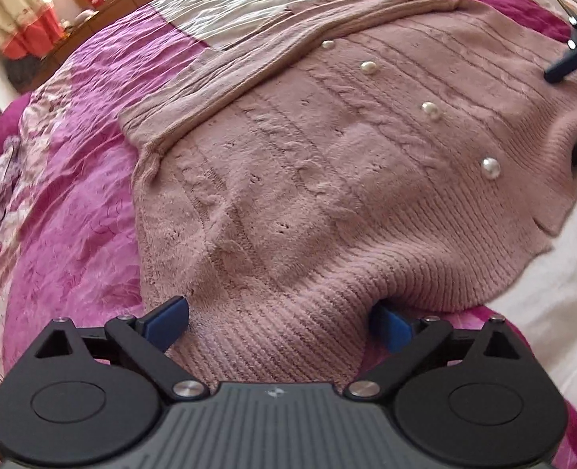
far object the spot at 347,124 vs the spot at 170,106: the spot at 170,106
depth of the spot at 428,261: 123 millimeters
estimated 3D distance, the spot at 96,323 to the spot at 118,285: 33 millimeters
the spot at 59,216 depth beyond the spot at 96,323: 128 millimeters
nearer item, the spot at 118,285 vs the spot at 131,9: the spot at 118,285
